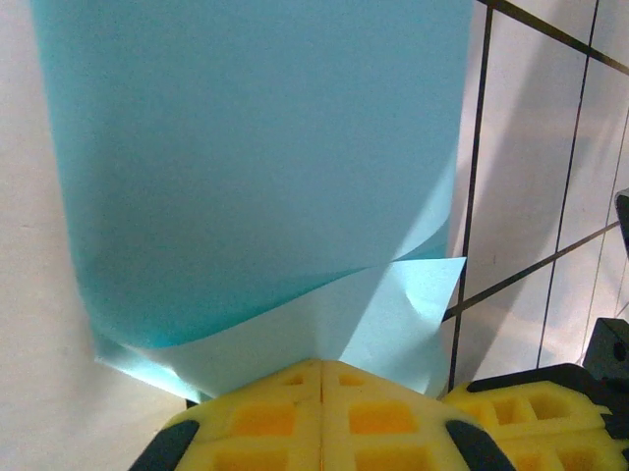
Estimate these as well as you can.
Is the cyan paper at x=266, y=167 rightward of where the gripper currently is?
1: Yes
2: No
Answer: 2
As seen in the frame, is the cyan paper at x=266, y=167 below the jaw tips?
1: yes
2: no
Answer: 2
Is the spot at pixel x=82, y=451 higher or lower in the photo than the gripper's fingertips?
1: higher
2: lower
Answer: 2
